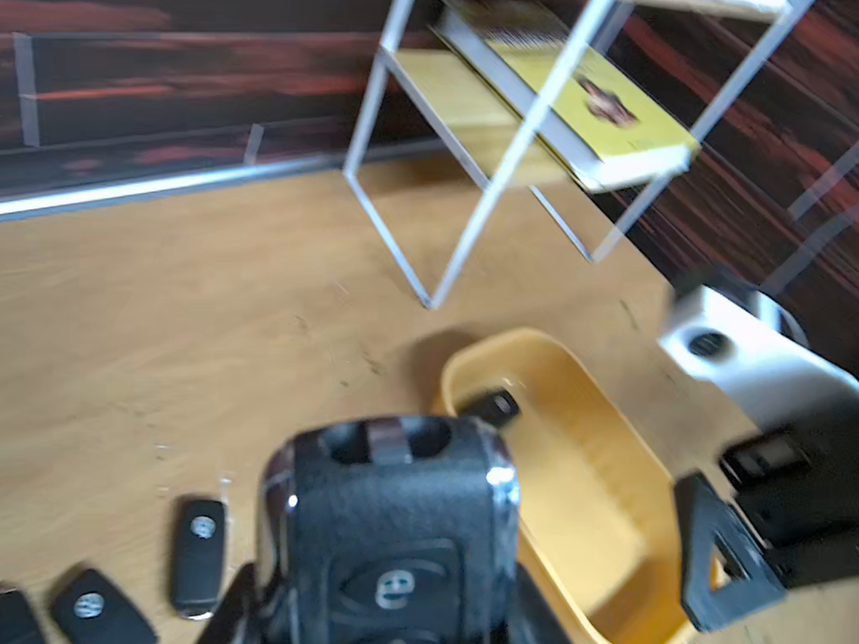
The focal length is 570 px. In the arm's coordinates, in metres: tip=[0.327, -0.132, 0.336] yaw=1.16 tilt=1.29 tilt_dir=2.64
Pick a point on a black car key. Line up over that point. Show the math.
Black car key: at (3, 631)
Where the gripper would land: (371, 587)
Error right in the picture ~ -0.115 m
Error up in the picture ~ 0.064 m, ignoring height (the point only appears below the landing spot because of the viewpoint)
Picture right, in the arm's axes = (cos(yaw), sin(yaw)) = (cos(1.16), sin(1.16)) = (0.399, 0.917)
Picture up, in the arm's axes = (-sin(yaw), cos(yaw)) = (-0.917, 0.399)
Move = error right * picture right + error up * picture up = -0.115 * (0.399, 0.917) + 0.064 * (-0.917, 0.399) = (-0.105, -0.080) m
New position = tip + move = (0.327, -0.132) + (-0.105, -0.080) = (0.222, -0.212) m
Length of the move = sqrt((-0.105)**2 + (-0.080)**2) = 0.132 m
Lined up before the move (within 0.02 m)? 0.132 >= 0.02, so no
